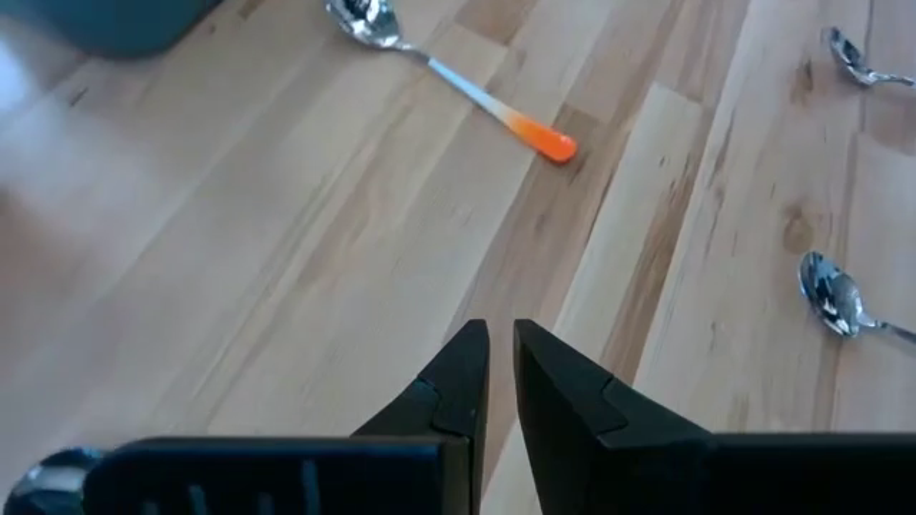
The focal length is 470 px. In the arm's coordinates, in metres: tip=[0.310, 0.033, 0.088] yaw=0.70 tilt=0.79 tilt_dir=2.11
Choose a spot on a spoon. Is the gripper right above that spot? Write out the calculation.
Spoon: at (827, 285)
Where the gripper would land: (449, 400)
Offset right in the picture ≈ 0.194 m
Offset up in the picture ≈ 0.059 m
Picture right, in the arm's axes = (cos(yaw), sin(yaw)) = (cos(0.70), sin(0.70)) = (0.765, 0.644)
Picture up, in the arm's axes = (-sin(yaw), cos(yaw)) = (-0.644, 0.765)
Move = offset right × picture right + offset up × picture up = 0.194 × (0.765, 0.644) + 0.059 × (-0.644, 0.765) = (0.110, 0.170) m
Target = tip + move = (0.310, 0.033) + (0.110, 0.170) = (0.420, 0.203) m
Length of the move = √(0.110² + 0.170²) = 0.202 m
Lined up (within 0.02 m)? 0.202 ≥ 0.02, so no
